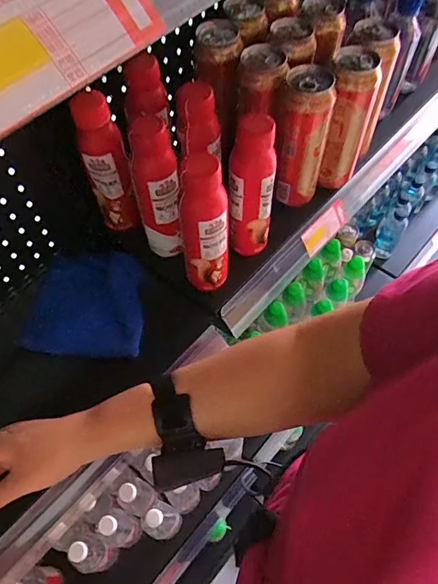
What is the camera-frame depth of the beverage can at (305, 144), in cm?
55.0
